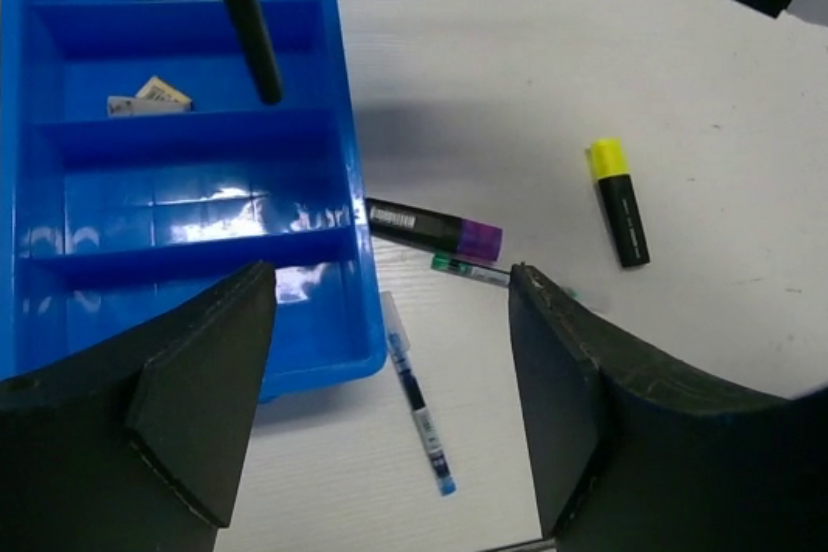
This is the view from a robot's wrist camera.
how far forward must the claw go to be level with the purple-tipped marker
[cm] 18.8
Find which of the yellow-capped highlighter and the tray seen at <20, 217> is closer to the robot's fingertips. tray
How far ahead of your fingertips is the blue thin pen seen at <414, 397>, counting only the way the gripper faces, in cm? 8.1
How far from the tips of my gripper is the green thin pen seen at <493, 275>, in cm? 31.0
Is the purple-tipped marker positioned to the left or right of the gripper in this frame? right
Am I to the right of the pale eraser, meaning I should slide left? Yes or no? Yes.
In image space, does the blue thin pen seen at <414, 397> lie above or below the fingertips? Below.
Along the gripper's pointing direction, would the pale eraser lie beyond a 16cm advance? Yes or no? Yes.
